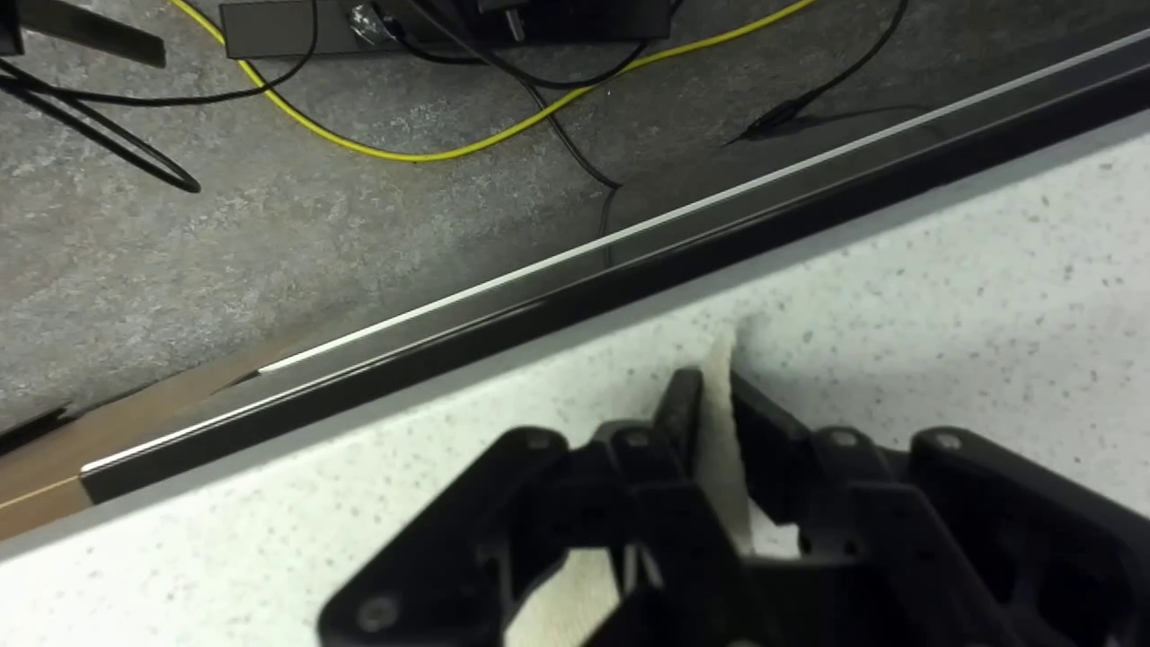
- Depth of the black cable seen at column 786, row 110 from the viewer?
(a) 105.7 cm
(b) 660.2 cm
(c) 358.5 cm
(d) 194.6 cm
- a
